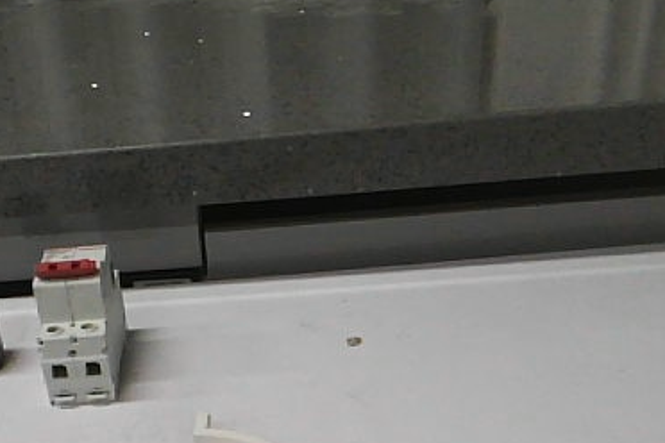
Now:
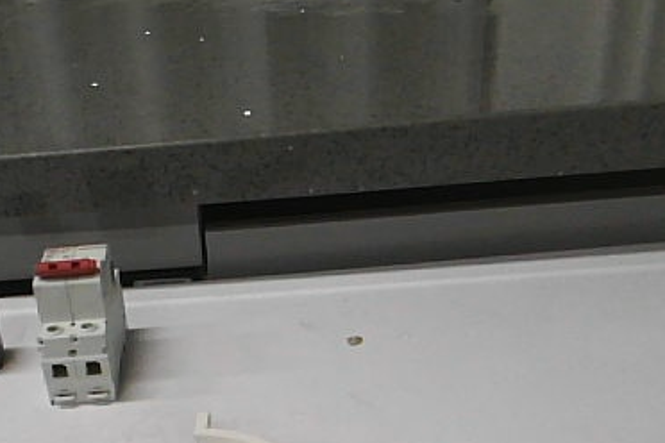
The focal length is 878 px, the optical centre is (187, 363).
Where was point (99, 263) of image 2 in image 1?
[98, 264]
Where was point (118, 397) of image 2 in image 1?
[118, 397]
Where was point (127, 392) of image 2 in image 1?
[127, 392]
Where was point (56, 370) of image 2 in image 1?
[56, 371]
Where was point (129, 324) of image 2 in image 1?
[129, 324]
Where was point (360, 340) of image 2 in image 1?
[359, 340]
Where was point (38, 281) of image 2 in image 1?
[38, 282]
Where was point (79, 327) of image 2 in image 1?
[79, 328]
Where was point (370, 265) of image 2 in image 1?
[370, 265]
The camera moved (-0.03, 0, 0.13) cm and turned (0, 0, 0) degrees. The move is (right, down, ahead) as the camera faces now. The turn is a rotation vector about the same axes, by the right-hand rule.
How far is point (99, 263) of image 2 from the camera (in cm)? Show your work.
Same point in image 1: (98, 264)
Lens distortion: small
Corrected for the turn = (98, 264) rotated by (0, 0, 0) degrees = (98, 264)
Parallax in x = 98 − 99 = -1 px, too small to triangulate
Estimated depth ≈ 44.8 cm
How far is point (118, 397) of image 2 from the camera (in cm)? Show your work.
Same point in image 1: (118, 397)
Lens distortion: small
Corrected for the turn = (118, 397) rotated by (0, 0, 0) degrees = (118, 397)
Parallax in x = 118 − 118 = 0 px, too small to triangulate
Estimated depth ≈ 46.7 cm
